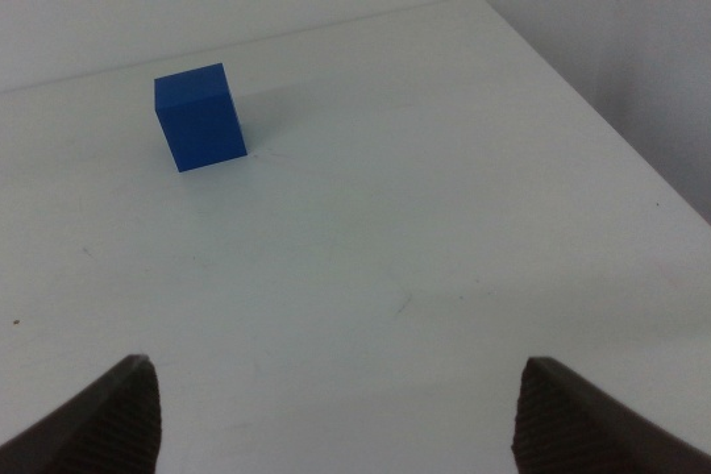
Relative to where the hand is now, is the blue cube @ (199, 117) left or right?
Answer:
left
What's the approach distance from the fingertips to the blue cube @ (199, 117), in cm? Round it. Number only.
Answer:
31
